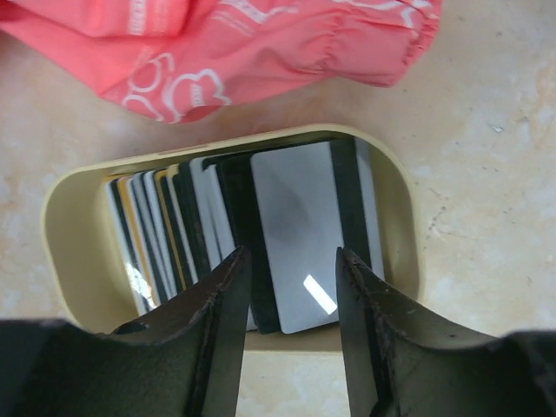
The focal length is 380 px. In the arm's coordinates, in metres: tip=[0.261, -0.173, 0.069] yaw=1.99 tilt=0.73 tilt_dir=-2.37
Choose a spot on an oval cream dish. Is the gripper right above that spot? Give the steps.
Oval cream dish: pixel (57, 234)
Spot straight below the gripper: (304, 245)
Offset right in the image ~ -0.134 m
Offset up in the image ~ -0.005 m (measured parallel to the ground, though from here the point appears above the landing spot)
Image right, in the arm's axes = (cos(yaw), sin(yaw)) = (cos(1.99), sin(1.99)) = (-0.407, 0.913)
Image up, in the arm's axes = (-sin(yaw), cos(yaw)) = (-0.913, -0.407)
Move = offset right * image right + offset up * image up = -0.134 * (-0.407, 0.913) + (-0.005) * (-0.913, -0.407) = (0.059, -0.120) m
Goal = tip + move = (0.261, -0.173) + (0.059, -0.120) = (0.320, -0.293) m
Distance to move = sqrt(0.059**2 + (-0.120)**2) = 0.134 m
Lined up (within 0.02 m)? 0.134 >= 0.02, so no
